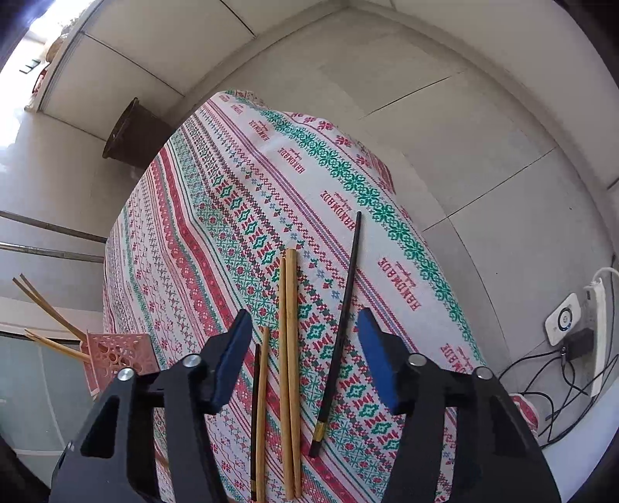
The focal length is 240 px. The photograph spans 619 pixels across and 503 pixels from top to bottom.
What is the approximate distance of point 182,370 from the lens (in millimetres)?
67

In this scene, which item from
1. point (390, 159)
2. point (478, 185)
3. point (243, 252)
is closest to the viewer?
point (243, 252)

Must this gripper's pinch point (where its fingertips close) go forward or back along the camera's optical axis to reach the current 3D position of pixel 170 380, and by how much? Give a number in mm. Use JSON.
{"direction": "back", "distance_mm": 68}

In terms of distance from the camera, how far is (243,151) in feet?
0.76

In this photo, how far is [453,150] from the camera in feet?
1.24

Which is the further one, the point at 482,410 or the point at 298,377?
the point at 298,377

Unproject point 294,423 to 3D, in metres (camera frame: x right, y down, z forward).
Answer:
(-0.009, 0.135, 0.157)

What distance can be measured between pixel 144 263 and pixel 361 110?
55.3cm

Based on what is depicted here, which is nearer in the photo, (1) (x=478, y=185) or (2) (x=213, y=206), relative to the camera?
(2) (x=213, y=206)

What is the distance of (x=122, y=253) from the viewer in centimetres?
34.5

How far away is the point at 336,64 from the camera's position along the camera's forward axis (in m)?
0.55

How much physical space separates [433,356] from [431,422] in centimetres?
9.5

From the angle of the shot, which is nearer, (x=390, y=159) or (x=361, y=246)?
(x=361, y=246)

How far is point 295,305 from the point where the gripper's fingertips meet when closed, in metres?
0.05

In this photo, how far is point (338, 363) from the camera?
0.506 ft

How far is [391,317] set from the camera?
0.15 m

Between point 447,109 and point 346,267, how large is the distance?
0.50 meters

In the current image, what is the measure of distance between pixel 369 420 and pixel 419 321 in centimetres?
8.0

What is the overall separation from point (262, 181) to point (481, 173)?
16.14 inches

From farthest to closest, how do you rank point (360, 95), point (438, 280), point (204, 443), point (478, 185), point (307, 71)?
point (307, 71)
point (360, 95)
point (478, 185)
point (438, 280)
point (204, 443)

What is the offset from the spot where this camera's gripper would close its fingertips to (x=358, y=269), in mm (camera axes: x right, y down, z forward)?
(36, -27, 34)

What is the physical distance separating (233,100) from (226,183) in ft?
0.56

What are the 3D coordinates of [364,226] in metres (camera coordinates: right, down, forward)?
(0.042, -0.021, 0.166)

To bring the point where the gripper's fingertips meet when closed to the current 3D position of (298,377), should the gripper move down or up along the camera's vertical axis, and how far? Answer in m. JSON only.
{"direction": "down", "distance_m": 0.057}

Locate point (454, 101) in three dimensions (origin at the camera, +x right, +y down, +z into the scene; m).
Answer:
(0.343, -0.353, 0.381)

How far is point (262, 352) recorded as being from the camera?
184mm

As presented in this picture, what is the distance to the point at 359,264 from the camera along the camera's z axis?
6.44 inches
